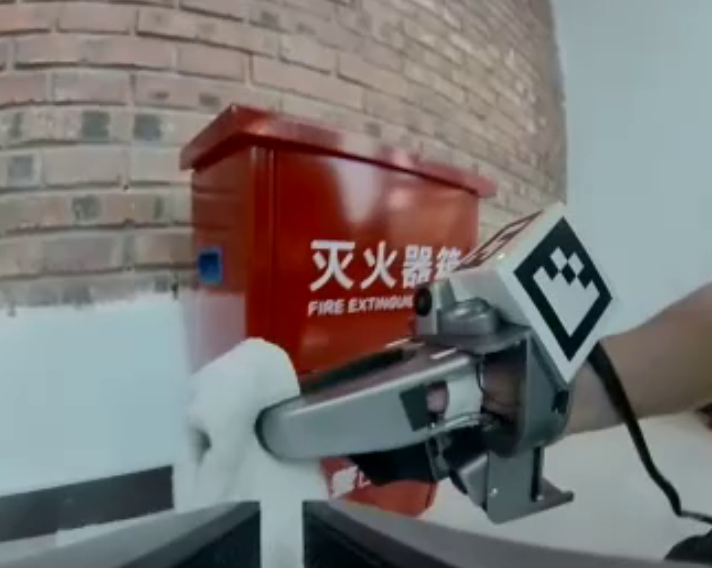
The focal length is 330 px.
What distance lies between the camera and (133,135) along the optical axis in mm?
406

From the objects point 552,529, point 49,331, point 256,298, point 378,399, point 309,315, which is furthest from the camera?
point 552,529

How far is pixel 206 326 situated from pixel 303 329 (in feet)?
0.450

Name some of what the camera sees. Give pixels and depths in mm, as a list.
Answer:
- cloth (236,399): 129 mm

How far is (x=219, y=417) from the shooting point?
4.65 inches

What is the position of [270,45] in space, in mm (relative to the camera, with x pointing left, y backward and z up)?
(131, -530, 431)

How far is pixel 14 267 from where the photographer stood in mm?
309

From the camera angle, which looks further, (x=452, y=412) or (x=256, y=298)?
(x=256, y=298)

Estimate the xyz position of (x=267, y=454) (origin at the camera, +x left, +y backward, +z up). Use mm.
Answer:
(38, -136, -79)

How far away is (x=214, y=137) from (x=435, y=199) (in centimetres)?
24.1

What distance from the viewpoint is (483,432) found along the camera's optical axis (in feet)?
0.488

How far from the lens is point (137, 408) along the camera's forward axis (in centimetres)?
40.4

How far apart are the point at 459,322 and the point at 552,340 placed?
0.146ft

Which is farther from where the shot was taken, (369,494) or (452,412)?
(369,494)

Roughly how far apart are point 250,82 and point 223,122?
0.357 m

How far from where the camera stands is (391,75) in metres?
0.716

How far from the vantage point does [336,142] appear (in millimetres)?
282

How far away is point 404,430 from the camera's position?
13.9 cm
